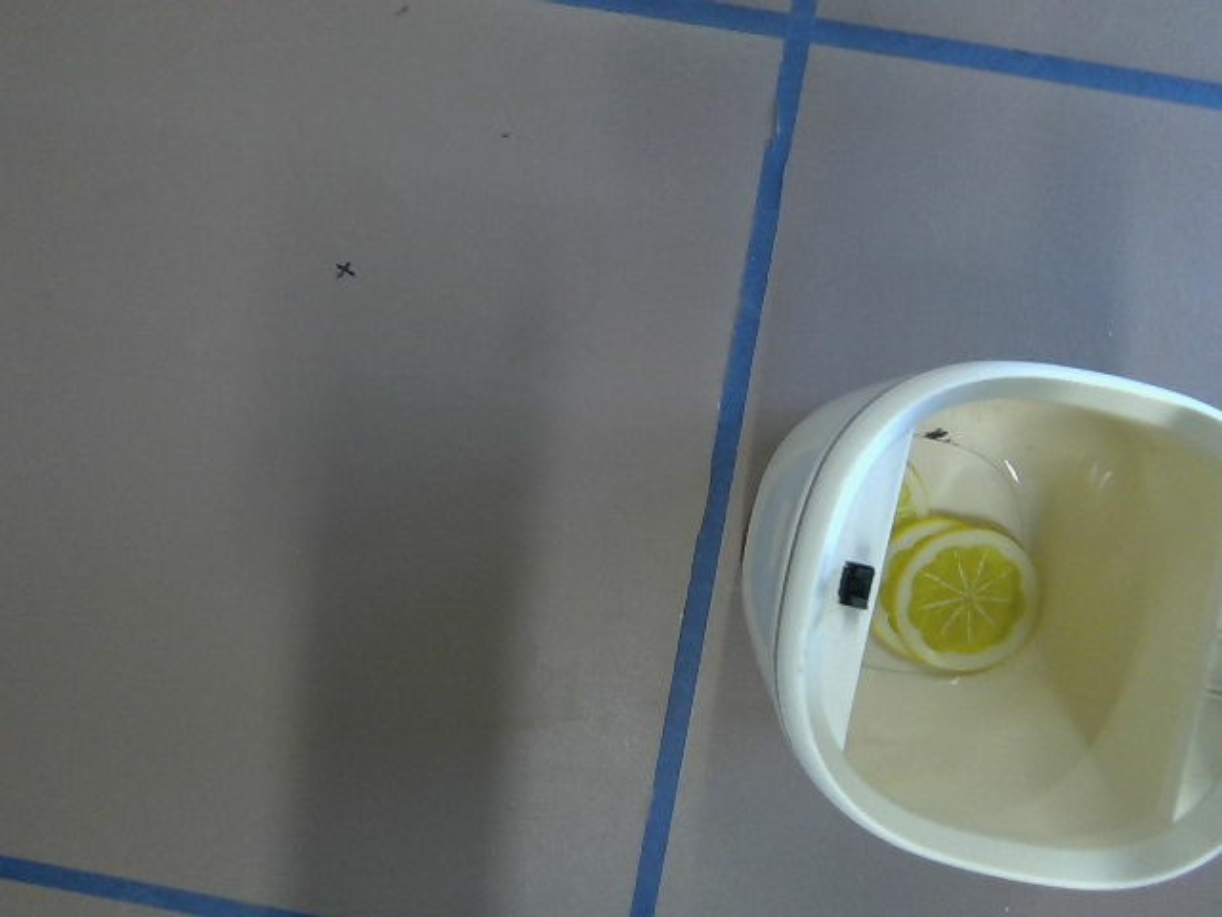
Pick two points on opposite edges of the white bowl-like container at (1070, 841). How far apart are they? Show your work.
Actual size ≈ 13.2 cm
Edges: (981, 363), (981, 874)
Apparent size = 874 − 363 = 511 px
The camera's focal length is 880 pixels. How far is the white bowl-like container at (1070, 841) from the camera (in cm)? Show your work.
Depth = focal length × actual size ÷ apparent size = 880 × 13.2 ÷ 511 = 22.7 cm
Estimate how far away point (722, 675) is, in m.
0.365
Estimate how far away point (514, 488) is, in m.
0.364
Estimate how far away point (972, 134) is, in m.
0.353
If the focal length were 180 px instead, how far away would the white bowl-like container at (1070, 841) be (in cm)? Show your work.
Depth = focal length × actual size ÷ apparent size = 180 × 13.2 ÷ 511 = 4.6 cm
